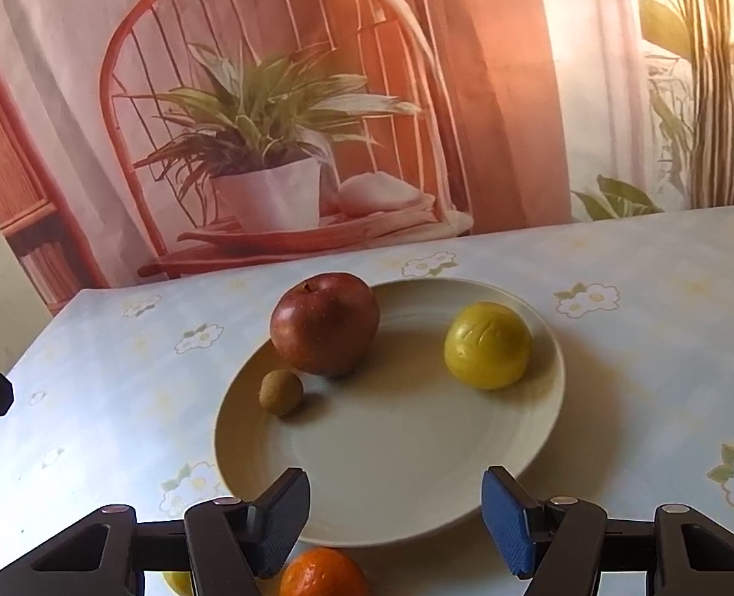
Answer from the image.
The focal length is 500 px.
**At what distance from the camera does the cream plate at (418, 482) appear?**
24.1 cm

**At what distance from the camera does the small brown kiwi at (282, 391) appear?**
30.1 cm

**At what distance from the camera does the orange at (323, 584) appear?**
17.7 cm

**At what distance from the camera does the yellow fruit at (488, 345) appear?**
25.6 cm

